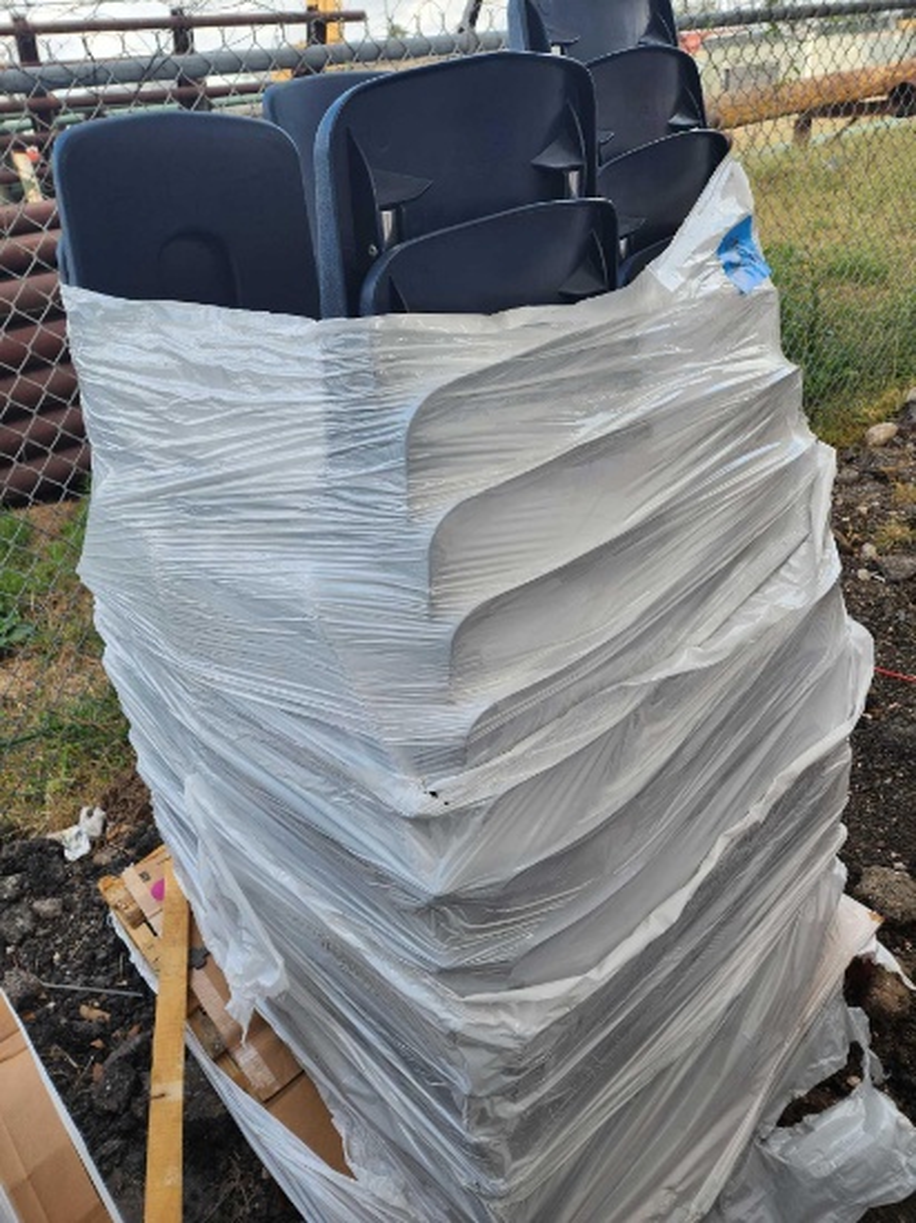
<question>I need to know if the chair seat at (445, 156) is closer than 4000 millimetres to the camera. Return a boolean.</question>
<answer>true</answer>
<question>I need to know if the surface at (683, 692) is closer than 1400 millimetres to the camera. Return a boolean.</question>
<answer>false</answer>
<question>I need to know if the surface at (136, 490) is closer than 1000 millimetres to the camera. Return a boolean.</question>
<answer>false</answer>
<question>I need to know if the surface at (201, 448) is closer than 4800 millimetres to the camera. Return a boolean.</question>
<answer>true</answer>
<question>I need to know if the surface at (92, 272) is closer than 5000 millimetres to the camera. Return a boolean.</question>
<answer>true</answer>
